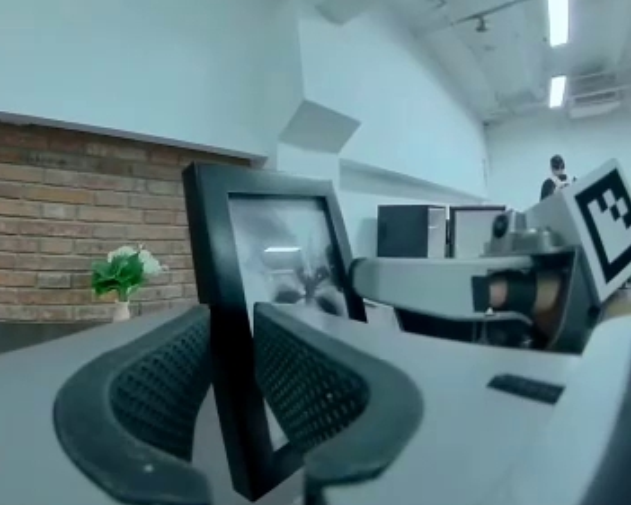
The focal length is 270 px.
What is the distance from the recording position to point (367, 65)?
1.613m

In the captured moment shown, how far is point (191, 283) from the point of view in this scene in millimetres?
1043

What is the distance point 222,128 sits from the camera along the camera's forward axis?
90.4 centimetres

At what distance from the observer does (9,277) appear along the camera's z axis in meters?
0.531

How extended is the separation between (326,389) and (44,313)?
41.07 inches

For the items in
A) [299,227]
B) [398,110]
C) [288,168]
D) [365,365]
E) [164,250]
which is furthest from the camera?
[398,110]

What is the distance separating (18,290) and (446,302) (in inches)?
42.21

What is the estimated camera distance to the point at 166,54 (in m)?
0.678

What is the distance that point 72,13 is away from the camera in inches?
15.75

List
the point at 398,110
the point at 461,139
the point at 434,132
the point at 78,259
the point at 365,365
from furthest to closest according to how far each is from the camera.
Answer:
the point at 461,139
the point at 434,132
the point at 398,110
the point at 78,259
the point at 365,365

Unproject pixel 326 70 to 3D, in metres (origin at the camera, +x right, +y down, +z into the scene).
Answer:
(0.086, -0.753, 1.007)

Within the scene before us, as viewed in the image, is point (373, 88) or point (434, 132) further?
point (434, 132)

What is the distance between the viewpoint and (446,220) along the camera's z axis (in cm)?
201.7

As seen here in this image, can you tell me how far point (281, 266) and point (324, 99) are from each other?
3.501 ft

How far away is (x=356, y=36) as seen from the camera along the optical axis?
4.978 ft

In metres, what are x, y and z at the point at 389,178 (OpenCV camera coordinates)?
(0.557, -0.519, 2.006)

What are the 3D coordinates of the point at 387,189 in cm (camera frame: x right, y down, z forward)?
(55.1, -45.2, 206.4)

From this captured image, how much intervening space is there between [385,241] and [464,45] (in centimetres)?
261.9

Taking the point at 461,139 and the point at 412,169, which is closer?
the point at 412,169

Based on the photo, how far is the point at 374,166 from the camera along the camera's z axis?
1.702 m

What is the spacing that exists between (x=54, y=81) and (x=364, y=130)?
1.575 m

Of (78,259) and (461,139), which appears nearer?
(78,259)

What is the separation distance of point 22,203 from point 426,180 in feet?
8.915
